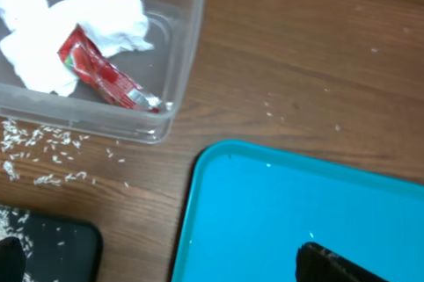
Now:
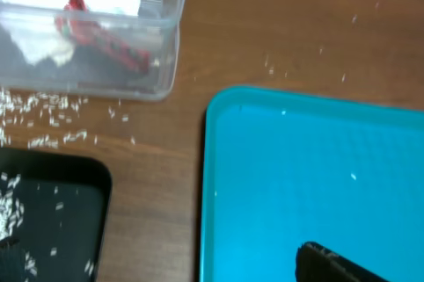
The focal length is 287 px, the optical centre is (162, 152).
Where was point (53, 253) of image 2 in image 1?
[55, 281]
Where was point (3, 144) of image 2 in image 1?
[12, 179]
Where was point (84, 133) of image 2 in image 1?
[83, 173]
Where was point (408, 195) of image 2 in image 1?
[353, 253]
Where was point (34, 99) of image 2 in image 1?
[39, 133]
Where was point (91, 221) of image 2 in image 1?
[86, 258]
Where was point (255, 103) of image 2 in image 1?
[244, 153]
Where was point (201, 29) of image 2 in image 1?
[210, 53]
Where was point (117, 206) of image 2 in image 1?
[108, 245]
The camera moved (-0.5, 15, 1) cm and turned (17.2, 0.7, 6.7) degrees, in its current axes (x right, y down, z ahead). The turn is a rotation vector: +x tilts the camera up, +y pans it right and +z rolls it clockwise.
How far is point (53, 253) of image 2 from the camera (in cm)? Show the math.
Same point in image 1: (55, 281)
Lens distortion: small
Without the rotation = (55, 281) rotated by (-17.2, -0.7, -6.7) degrees = (52, 422)
Parallax in y = 422 - 253 = 169 px
Pixels from centre = 422 - 152 = 270 px
Depth = (focal length · move down - pixels from centre · move ahead) / parallax = (287 · 15 - 270 · 1) / 169 = (4305 - 270) / 169 = 4035 / 169 = 23.9 cm
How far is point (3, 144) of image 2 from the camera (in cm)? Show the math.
Same point in image 1: (12, 179)
Lens distortion: small
Without the rotation = (12, 179) rotated by (-17.2, -0.7, -6.7) degrees = (4, 292)
Parallax in y = 292 - 144 = 148 px
Pixels from centre = 292 - 152 = 140 px
Depth = (focal length · move down - pixels from centre · move ahead) / parallax = (287 · 15 - 140 · 1) / 148 = (4305 - 140) / 148 = 4165 / 148 = 28.1 cm
